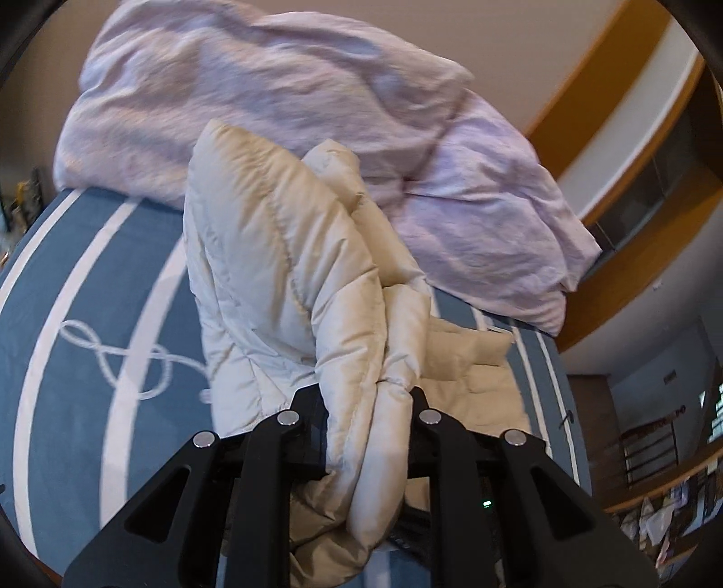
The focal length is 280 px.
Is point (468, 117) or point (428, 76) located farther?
point (468, 117)

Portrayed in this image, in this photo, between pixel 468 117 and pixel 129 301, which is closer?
pixel 129 301

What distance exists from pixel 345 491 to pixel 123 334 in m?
0.281

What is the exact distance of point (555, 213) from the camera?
1.404ft

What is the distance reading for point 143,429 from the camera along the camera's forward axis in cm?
17.2

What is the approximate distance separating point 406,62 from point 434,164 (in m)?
0.175

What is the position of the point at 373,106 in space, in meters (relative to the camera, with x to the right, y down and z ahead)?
(0.017, -0.254, 0.315)

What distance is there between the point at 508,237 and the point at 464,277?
0.111 metres

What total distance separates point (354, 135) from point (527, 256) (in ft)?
1.215

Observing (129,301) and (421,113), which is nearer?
(129,301)

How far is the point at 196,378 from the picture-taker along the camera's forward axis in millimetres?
229

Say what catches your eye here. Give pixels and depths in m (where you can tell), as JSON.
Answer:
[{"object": "crumpled lilac duvet", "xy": [280, 86], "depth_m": 0.267}, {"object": "jacket", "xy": [289, 281]}]

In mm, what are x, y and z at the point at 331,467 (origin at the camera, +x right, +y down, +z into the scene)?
(-8, 50, 69)

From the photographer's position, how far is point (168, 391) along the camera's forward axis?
207mm

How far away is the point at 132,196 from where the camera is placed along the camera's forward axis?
302 millimetres

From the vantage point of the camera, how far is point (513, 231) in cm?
42.5

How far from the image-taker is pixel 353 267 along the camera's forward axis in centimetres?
10.5

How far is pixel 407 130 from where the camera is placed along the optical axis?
355 mm
